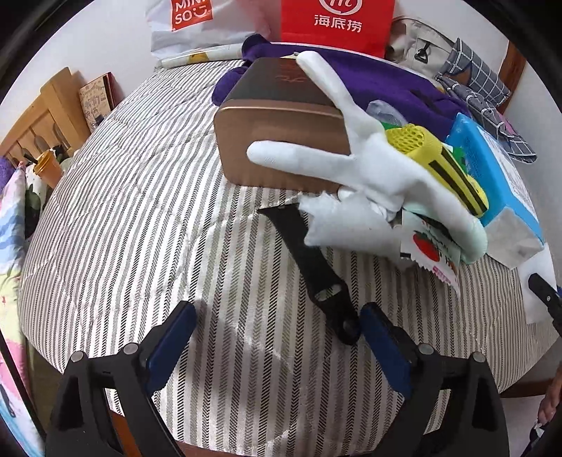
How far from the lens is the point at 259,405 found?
92 mm

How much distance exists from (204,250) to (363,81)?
34.5 cm

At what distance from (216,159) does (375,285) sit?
153mm

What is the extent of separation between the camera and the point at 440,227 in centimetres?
12.2

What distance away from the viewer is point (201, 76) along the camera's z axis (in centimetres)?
26.3

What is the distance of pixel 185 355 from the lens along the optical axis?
0.337ft

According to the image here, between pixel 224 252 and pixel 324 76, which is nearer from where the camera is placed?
pixel 324 76

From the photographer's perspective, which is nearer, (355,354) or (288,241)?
(355,354)

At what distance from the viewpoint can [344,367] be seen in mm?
102

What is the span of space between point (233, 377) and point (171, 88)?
0.39 m

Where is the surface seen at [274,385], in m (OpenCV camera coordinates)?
(-0.002, 0.075, 0.097)

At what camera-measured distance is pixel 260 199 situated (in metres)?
0.15

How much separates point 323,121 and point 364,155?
2.8 cm

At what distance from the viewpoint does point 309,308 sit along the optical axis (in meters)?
0.12

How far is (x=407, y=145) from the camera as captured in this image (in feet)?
0.29

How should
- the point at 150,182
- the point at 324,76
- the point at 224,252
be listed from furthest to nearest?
the point at 150,182
the point at 224,252
the point at 324,76

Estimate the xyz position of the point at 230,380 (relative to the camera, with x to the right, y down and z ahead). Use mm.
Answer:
(-25, 73, 98)

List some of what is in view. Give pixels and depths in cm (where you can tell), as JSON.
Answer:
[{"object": "white glove", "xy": [337, 169], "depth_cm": 11.0}, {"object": "bedcover", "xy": [123, 211], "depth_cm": 14.3}, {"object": "snack packet", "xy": [432, 246], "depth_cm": 10.7}, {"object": "purple towel", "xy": [386, 84], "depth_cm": 25.9}, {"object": "black strap", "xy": [313, 271], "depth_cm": 12.4}, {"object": "wooden headboard", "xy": [42, 116]}]
